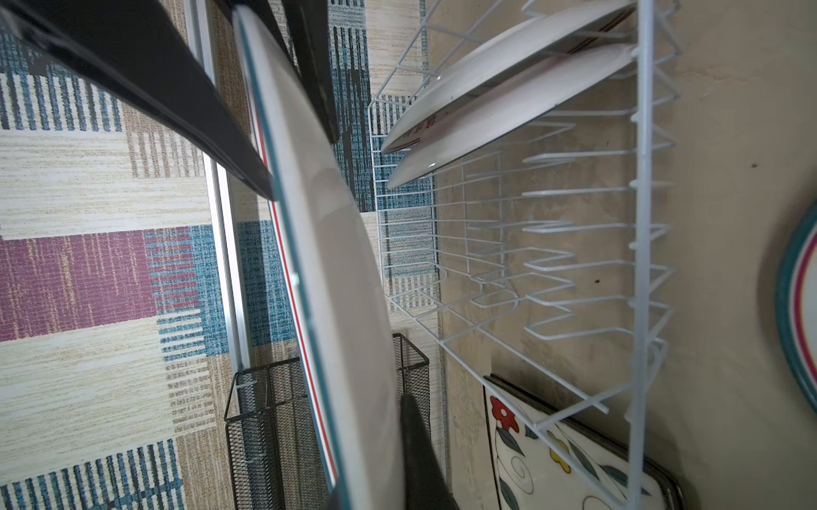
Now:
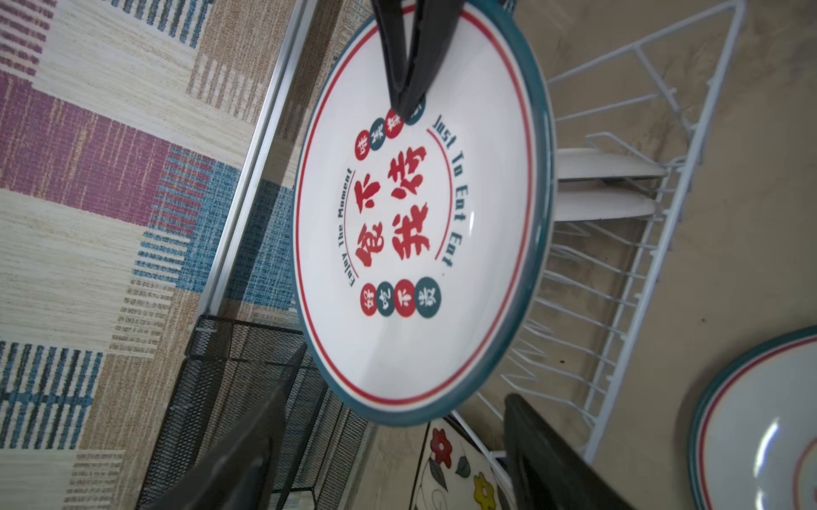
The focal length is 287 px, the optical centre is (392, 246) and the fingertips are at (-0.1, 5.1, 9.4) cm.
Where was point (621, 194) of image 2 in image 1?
[589, 57]
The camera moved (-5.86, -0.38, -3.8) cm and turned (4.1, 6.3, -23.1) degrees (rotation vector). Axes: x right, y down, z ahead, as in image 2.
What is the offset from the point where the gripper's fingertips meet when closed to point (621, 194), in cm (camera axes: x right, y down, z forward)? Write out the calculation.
Same point in image 1: (589, 57)
Lens distortion: small, but non-square pixels can throw off triangulation
Estimated depth: about 20.5 cm
Right of the camera: about 16.6 cm
Down from the camera: about -3.5 cm
From the fingertips = (right, down, depth) - fingertips = (16.6, -3.5, 20.5) - (-0.1, 5.1, 9.4) = (16.7, -8.6, 11.1) cm
Between the fingers? no
